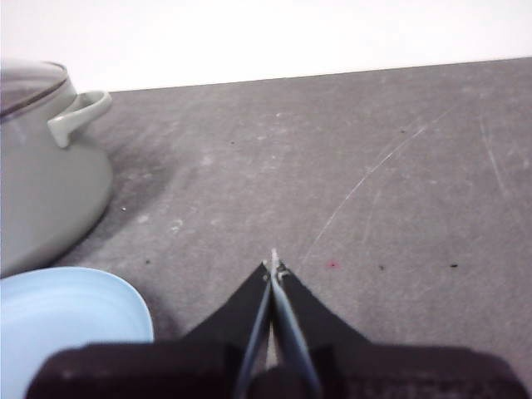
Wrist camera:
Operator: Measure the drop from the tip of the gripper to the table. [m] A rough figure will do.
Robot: 0.12 m
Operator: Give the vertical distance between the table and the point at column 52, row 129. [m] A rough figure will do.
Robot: 0.11 m
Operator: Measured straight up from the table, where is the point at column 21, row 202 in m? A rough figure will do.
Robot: 0.07 m
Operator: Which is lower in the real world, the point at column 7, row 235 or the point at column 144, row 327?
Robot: the point at column 144, row 327
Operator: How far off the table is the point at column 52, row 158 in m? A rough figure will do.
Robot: 0.09 m
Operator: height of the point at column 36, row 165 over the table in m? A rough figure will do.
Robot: 0.10 m
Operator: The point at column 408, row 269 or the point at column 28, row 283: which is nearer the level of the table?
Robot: the point at column 408, row 269
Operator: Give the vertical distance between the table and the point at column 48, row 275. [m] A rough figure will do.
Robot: 0.02 m
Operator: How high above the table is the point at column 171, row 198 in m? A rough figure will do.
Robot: 0.00 m
